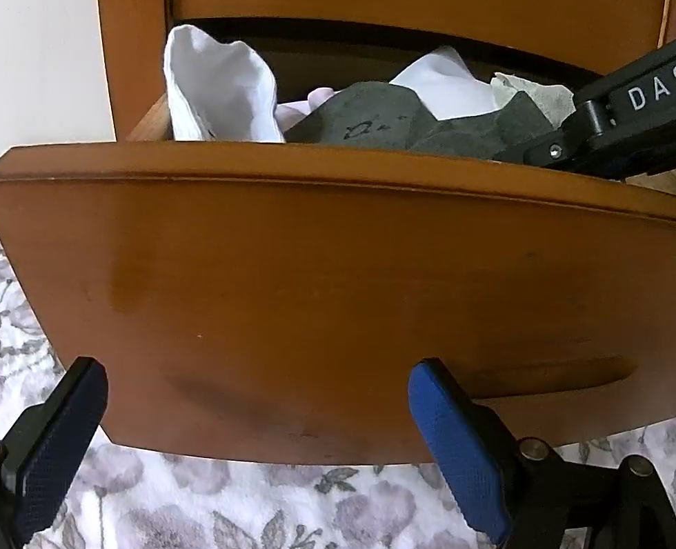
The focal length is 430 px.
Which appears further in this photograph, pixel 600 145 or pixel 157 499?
pixel 157 499

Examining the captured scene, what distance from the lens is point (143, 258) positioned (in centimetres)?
9.6

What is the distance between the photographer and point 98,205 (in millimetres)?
84

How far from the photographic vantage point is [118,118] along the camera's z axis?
251mm

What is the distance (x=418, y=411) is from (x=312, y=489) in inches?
8.44

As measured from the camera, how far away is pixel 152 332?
0.378 ft

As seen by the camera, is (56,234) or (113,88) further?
(113,88)

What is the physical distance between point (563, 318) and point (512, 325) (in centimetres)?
1.9

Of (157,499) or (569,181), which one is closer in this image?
(569,181)

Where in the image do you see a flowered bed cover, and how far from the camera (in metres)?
(189, 533), 0.244 metres

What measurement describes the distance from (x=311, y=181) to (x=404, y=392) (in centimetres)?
8.9

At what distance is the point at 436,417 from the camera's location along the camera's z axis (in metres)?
0.10

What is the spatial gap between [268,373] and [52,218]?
0.08 meters

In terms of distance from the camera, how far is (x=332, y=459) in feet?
0.60

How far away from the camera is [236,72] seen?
194 millimetres

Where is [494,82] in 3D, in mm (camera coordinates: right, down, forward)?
(104, -116, 234)

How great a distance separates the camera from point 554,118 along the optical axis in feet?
0.67

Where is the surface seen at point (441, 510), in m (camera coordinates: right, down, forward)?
(0.087, 0.179, 0.283)
